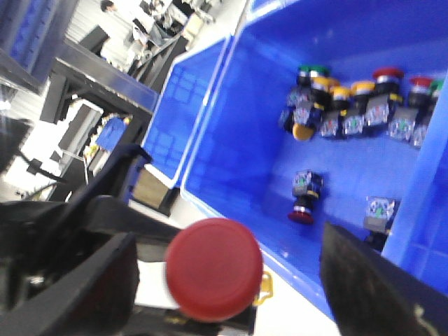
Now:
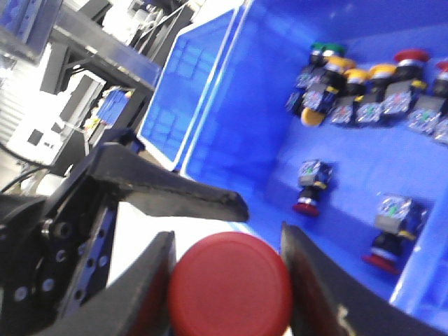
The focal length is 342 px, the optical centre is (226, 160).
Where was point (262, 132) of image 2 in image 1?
[257, 149]
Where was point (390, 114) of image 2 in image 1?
[373, 125]
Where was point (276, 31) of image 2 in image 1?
[265, 55]
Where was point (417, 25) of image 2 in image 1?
[392, 45]
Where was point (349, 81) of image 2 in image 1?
[334, 98]
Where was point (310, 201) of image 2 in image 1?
[304, 209]
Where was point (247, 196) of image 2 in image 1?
[246, 208]
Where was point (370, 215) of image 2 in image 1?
[360, 218]
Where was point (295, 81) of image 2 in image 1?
[285, 100]
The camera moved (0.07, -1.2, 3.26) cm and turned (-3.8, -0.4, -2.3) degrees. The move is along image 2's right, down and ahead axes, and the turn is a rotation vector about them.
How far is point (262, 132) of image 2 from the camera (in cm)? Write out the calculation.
In image 1: (257, 149)
Lens distortion: small
With the camera's turn undone = (257, 149) rotated by (3.8, 0.4, 2.3) degrees = (260, 128)
Parallax in y = 128 - 132 = -4 px, too small to triangulate
Depth ≈ 58.5 cm
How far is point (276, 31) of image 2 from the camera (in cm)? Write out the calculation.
In image 1: (265, 55)
Lens distortion: small
With the camera's turn undone = (265, 55) rotated by (3.8, 0.4, 2.3) degrees = (273, 31)
Parallax in x = 273 - 276 = -3 px, too small to triangulate
Depth ≈ 55.8 cm
